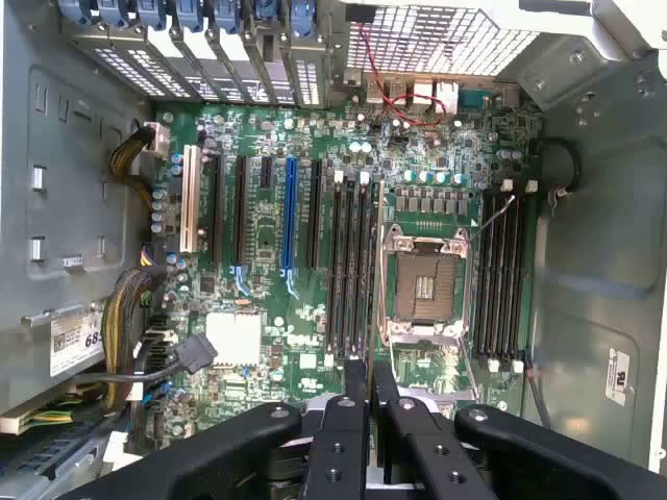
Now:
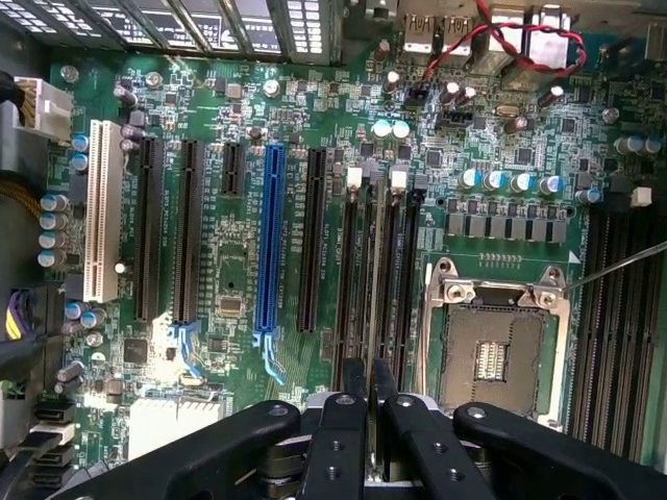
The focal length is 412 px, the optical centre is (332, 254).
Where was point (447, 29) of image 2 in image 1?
[391, 89]
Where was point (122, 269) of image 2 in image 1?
[202, 232]
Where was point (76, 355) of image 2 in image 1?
[171, 287]
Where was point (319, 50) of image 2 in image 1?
[317, 101]
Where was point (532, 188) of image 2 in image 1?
[446, 181]
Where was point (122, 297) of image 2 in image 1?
[199, 251]
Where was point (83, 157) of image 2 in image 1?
[178, 167]
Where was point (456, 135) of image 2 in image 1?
[400, 150]
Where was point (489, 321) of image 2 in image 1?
[422, 262]
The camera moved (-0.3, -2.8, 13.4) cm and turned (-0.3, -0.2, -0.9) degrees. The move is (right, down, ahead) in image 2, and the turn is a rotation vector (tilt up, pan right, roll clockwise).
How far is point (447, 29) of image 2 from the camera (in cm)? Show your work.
Same point in image 1: (391, 89)
Lens distortion: small
With the camera's turn undone = (391, 89) rotated by (0.3, 0.2, 0.9) degrees = (395, 87)
Shift in y = 87 - 29 = 58 px
Pixels from centre = 87 - 254 = -167 px
Depth = (focal length * move down - pixels from centre * move ahead) / shift = (412 * (-2.8) - (-167) * 13.4) / 58 = (-1153.6 - (-2237.8)) / 58 = 1084.2 / 58 = 18.7 cm
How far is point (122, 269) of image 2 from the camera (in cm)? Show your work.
Same point in image 1: (202, 232)
Lens distortion: small
With the camera's turn undone = (202, 232) rotated by (0.3, 0.2, 0.9) degrees = (204, 228)
Shift in x = 204 - 122 = 82 px
Pixels from centre = 204 - 332 = -128 px
Depth = (focal length * move right - pixels from centre * move ahead) / shift = (412 * (-0.3) - (-128) * 13.4) / 82 = (-123.6 - (-1715.2)) / 82 = 1591.6 / 82 = 19.4 cm
